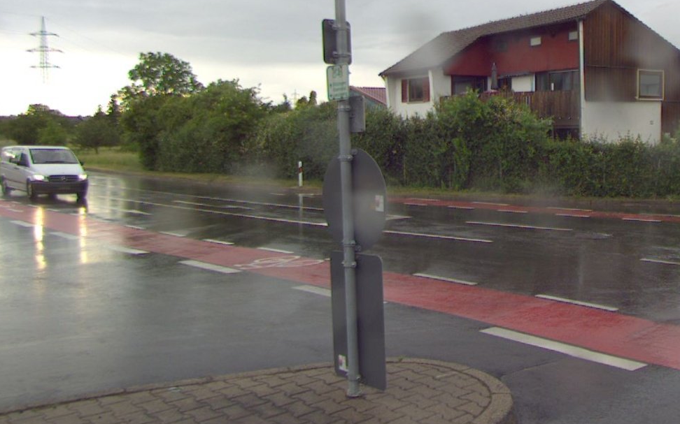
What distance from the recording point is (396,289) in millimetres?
7998

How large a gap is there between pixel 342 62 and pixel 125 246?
933cm

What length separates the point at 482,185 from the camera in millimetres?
24965

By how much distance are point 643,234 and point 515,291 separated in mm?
16232

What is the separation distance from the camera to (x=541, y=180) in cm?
2310

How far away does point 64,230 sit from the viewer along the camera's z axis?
15169 millimetres

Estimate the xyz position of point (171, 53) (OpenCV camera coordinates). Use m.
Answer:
(-18.77, -17.29, 80.52)

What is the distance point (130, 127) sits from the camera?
4662 centimetres

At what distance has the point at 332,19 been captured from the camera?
394 cm

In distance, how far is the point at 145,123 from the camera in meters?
45.9

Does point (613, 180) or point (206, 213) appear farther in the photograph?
point (206, 213)

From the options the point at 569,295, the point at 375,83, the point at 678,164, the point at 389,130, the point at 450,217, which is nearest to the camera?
the point at 569,295

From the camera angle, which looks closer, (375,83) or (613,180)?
(613,180)

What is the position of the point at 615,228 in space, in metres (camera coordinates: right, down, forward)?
(9.13, 0.55, 21.86)

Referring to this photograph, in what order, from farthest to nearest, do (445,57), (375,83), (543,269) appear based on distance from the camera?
1. (375,83)
2. (445,57)
3. (543,269)

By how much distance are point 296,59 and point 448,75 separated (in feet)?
114

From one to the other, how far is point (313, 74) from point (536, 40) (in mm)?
32893

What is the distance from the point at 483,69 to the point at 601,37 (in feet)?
26.9

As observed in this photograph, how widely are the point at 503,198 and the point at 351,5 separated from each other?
2050 centimetres

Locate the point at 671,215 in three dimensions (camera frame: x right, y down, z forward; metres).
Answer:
(10.86, 0.14, 21.36)

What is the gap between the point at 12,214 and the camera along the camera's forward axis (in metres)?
18.2

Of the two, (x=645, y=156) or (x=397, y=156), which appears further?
(x=397, y=156)

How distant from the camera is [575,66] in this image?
30588 millimetres
